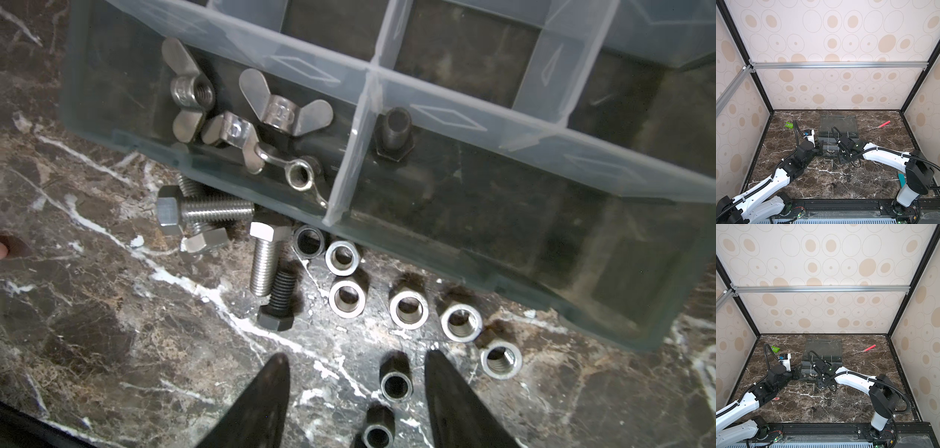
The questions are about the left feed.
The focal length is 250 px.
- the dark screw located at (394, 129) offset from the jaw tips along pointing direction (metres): 0.062
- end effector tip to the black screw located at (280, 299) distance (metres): 0.083
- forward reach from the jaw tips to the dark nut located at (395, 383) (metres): 0.043
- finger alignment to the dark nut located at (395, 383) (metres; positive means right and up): +0.027, -0.078
